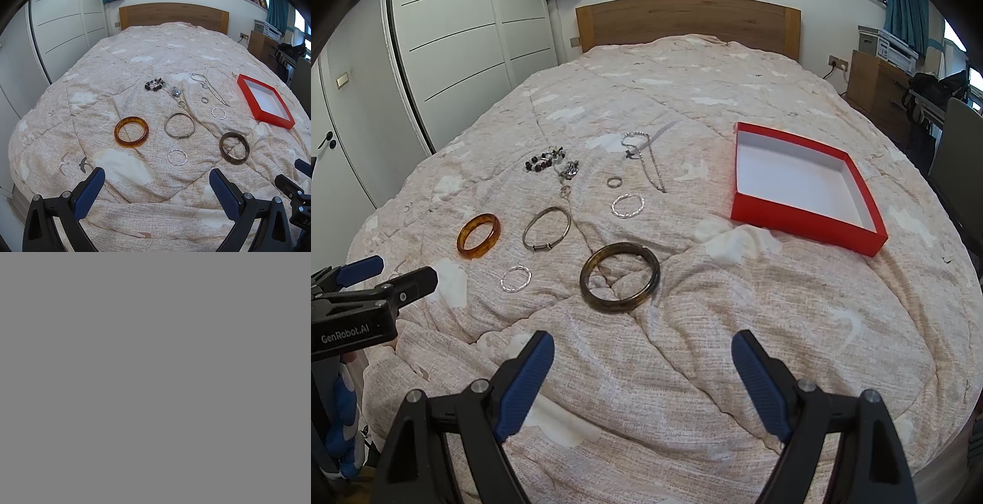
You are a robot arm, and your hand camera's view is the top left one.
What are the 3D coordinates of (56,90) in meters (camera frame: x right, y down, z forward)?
(-0.435, -0.164, 0.405)

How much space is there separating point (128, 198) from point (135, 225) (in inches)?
2.03

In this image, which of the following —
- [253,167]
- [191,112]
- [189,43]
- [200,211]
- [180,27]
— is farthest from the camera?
[180,27]

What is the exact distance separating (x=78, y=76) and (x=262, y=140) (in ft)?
2.323

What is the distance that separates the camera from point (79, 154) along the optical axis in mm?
226

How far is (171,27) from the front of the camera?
41.34 inches

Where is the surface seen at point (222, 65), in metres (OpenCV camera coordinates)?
(0.327, -0.306, 0.494)

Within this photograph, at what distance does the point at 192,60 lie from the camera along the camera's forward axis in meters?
0.502

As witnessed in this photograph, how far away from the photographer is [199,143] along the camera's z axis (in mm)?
240

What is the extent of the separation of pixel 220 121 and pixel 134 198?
0.246m

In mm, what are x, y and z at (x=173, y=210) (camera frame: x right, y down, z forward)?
(28, 133, 163)

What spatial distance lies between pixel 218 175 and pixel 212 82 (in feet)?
1.196

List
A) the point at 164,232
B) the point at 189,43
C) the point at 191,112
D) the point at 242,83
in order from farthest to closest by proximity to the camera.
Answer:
the point at 189,43 → the point at 242,83 → the point at 191,112 → the point at 164,232

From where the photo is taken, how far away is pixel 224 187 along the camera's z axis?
0.236 feet

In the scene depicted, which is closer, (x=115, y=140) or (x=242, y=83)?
(x=115, y=140)

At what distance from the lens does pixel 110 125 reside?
0.907ft

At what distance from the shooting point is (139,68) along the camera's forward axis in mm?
446

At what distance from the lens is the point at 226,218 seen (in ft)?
0.456

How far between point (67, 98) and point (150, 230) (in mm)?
450

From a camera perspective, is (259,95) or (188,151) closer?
(188,151)

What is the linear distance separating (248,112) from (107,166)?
380mm

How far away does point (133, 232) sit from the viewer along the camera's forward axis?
0.418ft

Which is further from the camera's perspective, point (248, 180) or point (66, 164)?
point (66, 164)
